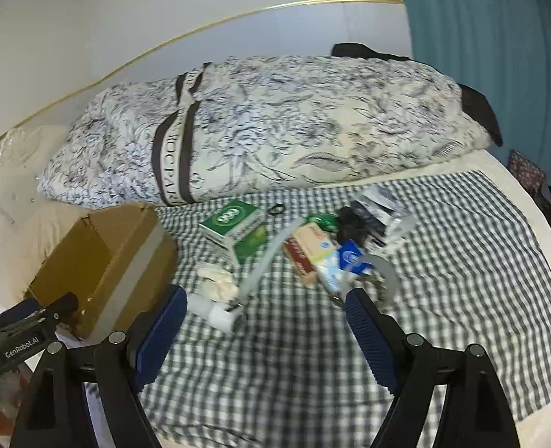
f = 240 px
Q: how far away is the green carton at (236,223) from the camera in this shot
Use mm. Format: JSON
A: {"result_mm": 415}
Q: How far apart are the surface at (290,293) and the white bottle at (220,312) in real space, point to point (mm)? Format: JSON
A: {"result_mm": 111}
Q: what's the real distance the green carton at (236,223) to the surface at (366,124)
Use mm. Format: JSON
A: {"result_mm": 412}
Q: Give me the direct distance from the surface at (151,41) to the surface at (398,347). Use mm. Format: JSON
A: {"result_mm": 1717}
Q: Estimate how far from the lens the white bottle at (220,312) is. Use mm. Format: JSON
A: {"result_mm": 324}
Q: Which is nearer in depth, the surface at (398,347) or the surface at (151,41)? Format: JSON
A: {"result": "surface at (398,347)"}
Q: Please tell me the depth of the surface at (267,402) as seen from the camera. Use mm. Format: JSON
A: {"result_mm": 239}
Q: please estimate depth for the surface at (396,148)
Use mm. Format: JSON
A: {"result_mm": 527}
